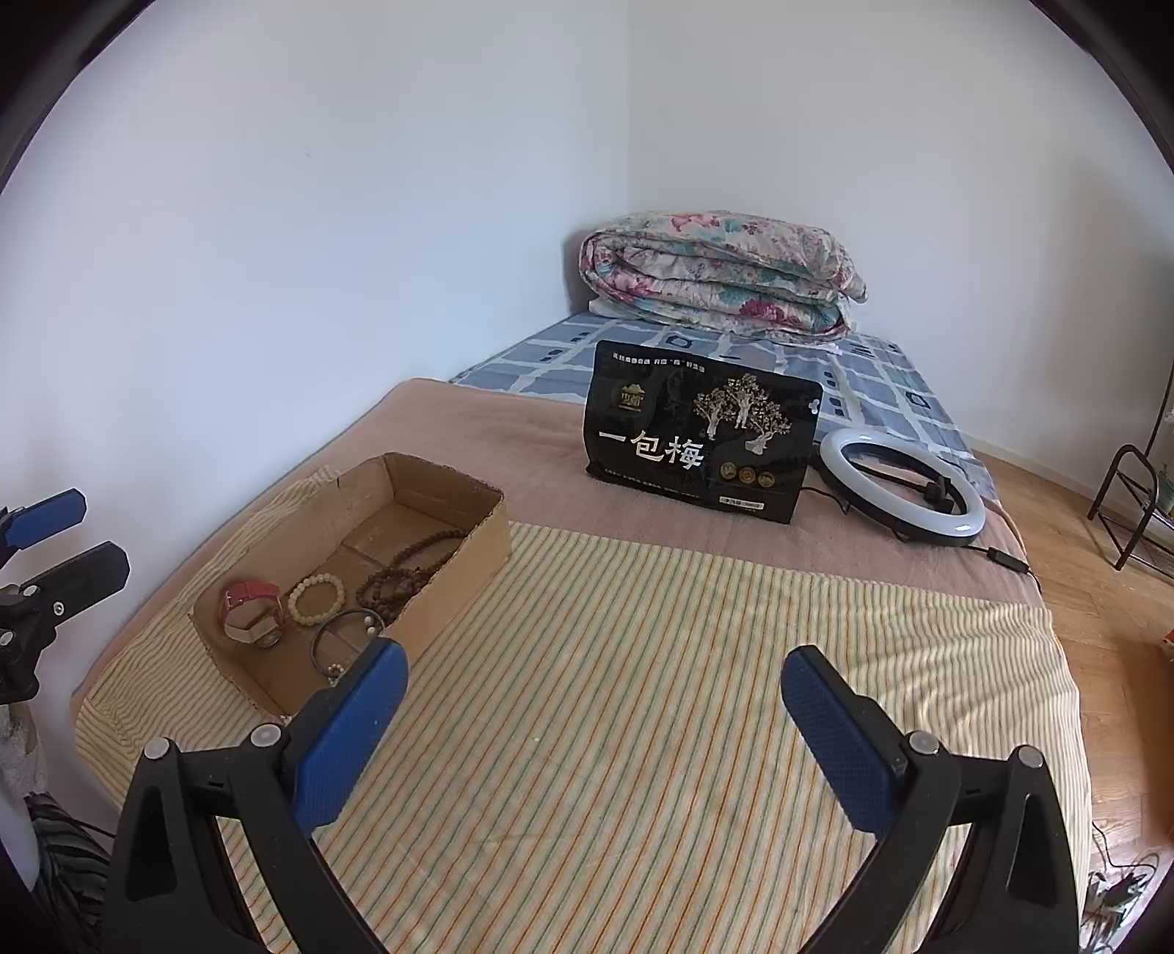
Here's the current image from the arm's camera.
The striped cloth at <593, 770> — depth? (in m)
The striped cloth at <593, 770> sits about 0.248 meters away.
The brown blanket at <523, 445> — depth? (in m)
The brown blanket at <523, 445> sits about 0.565 meters away.
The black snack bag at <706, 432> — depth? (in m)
The black snack bag at <706, 432> sits about 0.438 meters away.
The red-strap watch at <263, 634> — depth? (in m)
The red-strap watch at <263, 634> sits about 0.294 meters away.
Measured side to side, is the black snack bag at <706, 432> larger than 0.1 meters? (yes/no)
Yes
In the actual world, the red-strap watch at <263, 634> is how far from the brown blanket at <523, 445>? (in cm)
My estimate is 37.9 centimeters.
